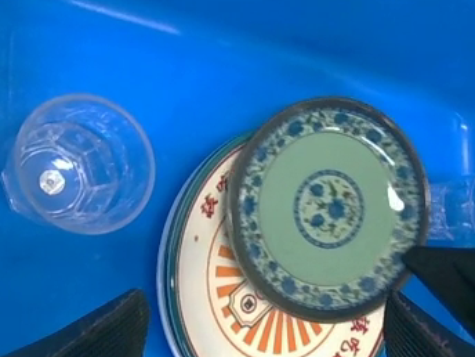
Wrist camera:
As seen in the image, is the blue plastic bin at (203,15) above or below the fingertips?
In the image, the blue plastic bin at (203,15) is above the fingertips.

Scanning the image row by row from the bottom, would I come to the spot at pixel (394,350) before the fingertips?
Yes.

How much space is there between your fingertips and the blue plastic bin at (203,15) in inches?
Around 10.1 in, I'd say.

